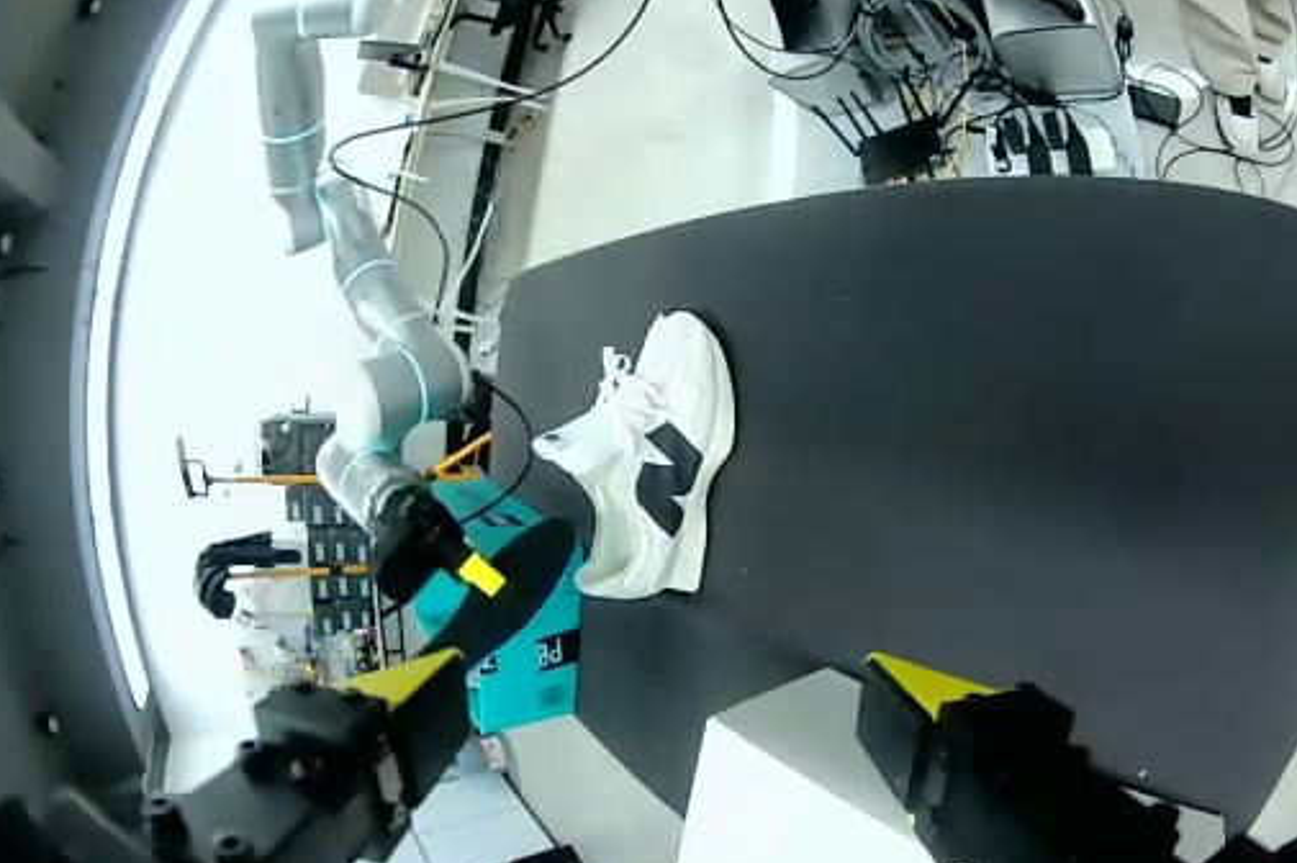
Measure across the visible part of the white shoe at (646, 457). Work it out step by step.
True span ≈ 25.7 cm
Edges: (612, 350), (689, 592)
Span in the image = √((689 − 612)² + (592 − 350)²) = 254 px
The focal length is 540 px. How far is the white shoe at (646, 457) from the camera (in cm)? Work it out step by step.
Distance from the camera = focal length × true span / span in the image = 540 × 25.7 / 254 = 54.6 cm
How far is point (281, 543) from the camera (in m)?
2.35
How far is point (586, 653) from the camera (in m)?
0.74
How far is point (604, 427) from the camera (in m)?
0.48
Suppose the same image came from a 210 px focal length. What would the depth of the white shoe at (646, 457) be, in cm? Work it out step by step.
Distance from the camera = focal length × true span / span in the image = 210 × 25.7 / 254 = 21.2 cm
